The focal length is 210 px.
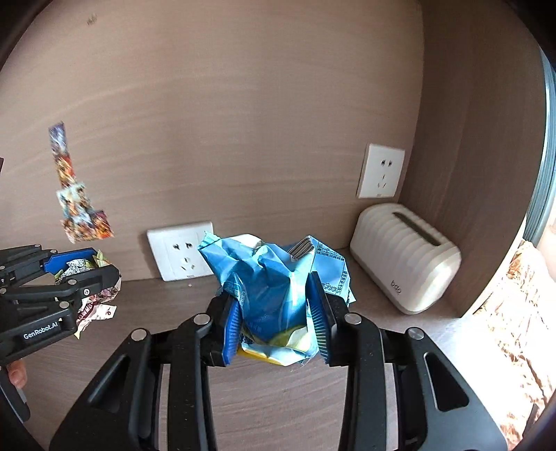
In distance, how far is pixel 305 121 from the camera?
22.4cm

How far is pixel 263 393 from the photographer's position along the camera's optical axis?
0.162 meters

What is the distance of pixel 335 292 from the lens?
0.119 m

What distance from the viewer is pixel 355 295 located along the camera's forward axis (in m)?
0.275

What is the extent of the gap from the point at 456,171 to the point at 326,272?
0.279m

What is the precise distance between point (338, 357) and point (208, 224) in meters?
0.223

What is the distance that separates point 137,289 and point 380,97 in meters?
0.437

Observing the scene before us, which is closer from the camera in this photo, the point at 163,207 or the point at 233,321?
the point at 233,321

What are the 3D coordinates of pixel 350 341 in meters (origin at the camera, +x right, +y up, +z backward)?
(0.027, -0.042, -0.068)

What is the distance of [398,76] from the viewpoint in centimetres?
21.5

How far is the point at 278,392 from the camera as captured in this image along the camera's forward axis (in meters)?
0.164

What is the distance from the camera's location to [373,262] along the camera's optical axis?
292 mm

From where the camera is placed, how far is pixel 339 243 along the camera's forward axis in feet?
1.163

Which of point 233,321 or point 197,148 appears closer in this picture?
point 233,321

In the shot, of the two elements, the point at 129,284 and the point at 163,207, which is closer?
the point at 163,207

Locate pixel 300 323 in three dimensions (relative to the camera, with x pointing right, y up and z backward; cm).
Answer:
(1.1, -4.8, -9.9)

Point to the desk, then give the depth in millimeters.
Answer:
(278,392), 164 millimeters

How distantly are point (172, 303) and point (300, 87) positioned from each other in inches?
12.04

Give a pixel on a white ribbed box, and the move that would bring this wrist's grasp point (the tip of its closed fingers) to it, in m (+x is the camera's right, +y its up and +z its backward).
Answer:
[402, 267], offset (0.161, -0.015, -0.110)
